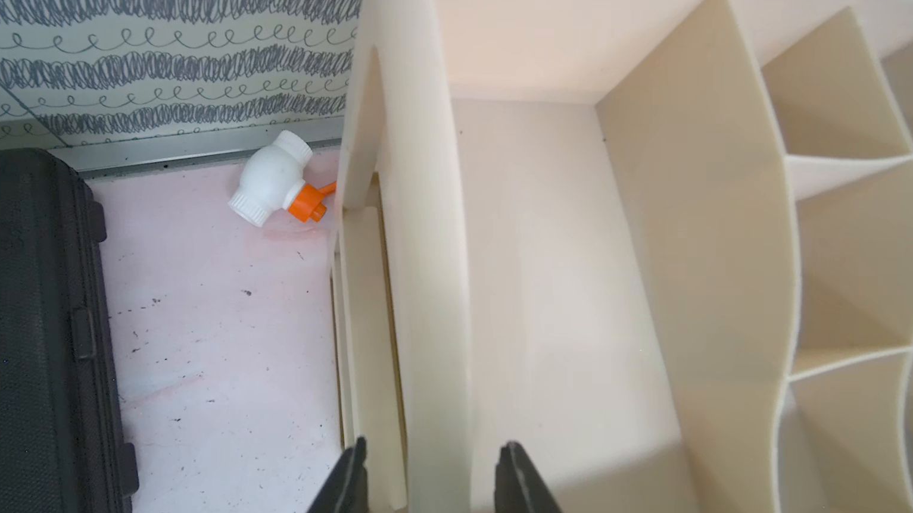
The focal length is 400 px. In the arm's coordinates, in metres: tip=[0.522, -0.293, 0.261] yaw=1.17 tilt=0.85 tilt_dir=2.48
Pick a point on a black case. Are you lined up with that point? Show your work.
Black case: pixel (0, 456)
Spot straight below the gripper: (382, 439)
Gap right in the image: about -0.178 m
Gap up in the image: about -0.011 m
Image right, in the arm's axes = (cos(yaw), sin(yaw)) = (cos(1.17), sin(1.17)) = (0.390, 0.921)
Image up, in the arm's axes = (-sin(yaw), cos(yaw)) = (-0.921, 0.390)
Move = gap right * image right + gap up * image up = -0.178 * (0.390, 0.921) + (-0.011) * (-0.921, 0.390) = (-0.059, -0.168) m
New position = tip + move = (0.522, -0.293) + (-0.059, -0.168) = (0.463, -0.461) m
Distance to move = sqrt((-0.059)^2 + (-0.168)^2) = 0.178 m
Lined up (within 0.02 m)? 0.178 >= 0.02, so no
